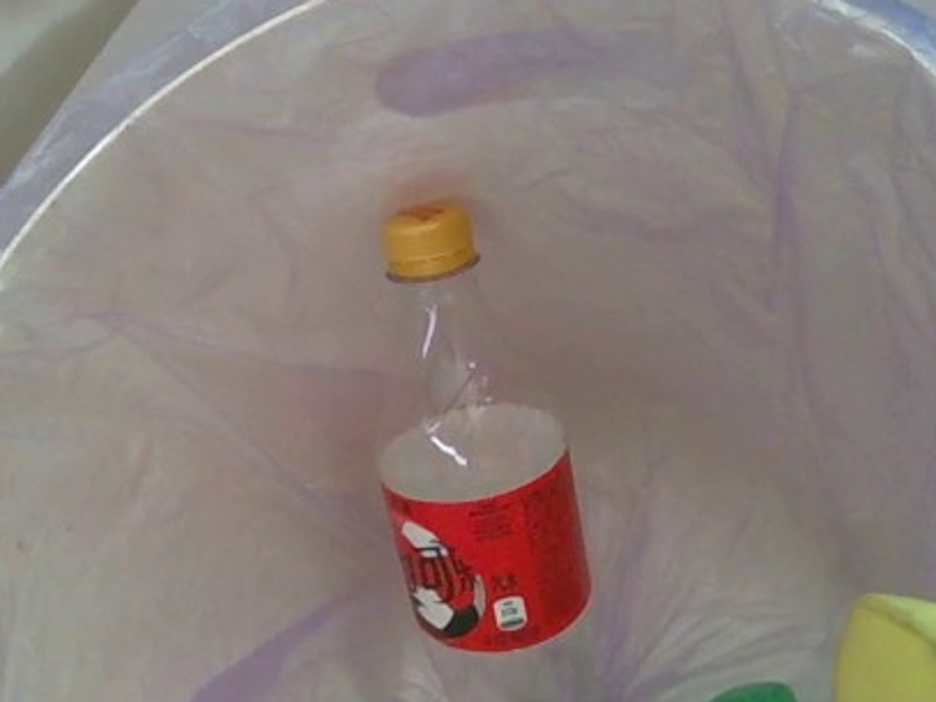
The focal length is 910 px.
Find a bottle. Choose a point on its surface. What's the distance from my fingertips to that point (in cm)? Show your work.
Where the fingertips would meet: pixel (397, 641), depth ~ 9.4 cm
Bottle: pixel (472, 456), depth ~ 31.5 cm
Ahead = object depth - fingertip depth = 31.5 - 9.4 = 22.1 cm
Right of the fingertips ~ 2.9 cm
Down from the fingertips ~ 1.5 cm
Total distance = sqrt(ahead**2 + right**2 + down**2) = sqrt(22.1**2 + 2.9**2 + 1.5**2) = 22.3 cm
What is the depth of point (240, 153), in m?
0.275
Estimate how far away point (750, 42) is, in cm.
22.0
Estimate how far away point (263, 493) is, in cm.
35.2
